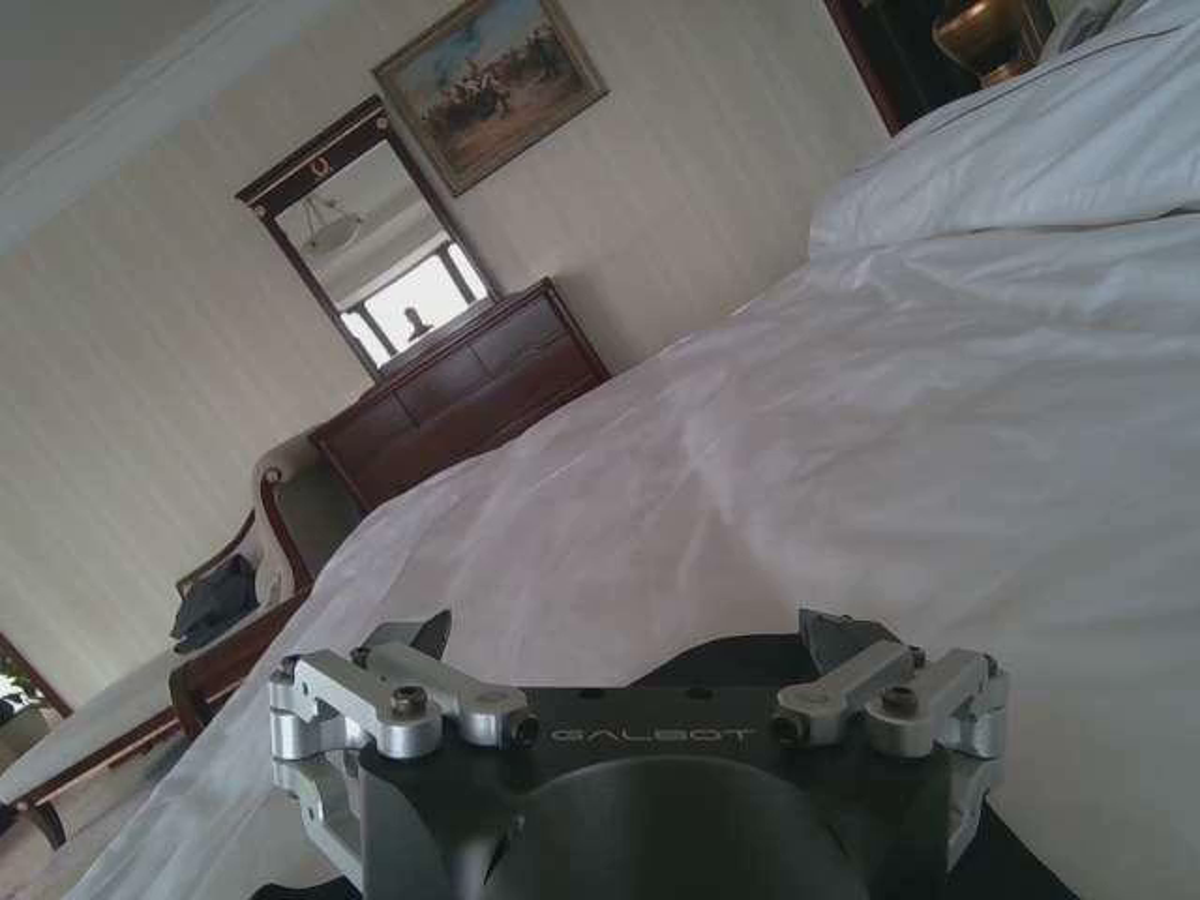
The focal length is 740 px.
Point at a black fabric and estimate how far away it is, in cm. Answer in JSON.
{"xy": [222, 599], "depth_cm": 300.7}
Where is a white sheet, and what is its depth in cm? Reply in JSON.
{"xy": [940, 439], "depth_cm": 44.3}
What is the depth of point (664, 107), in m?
3.123
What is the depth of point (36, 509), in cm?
348.6
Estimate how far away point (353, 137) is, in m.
3.084
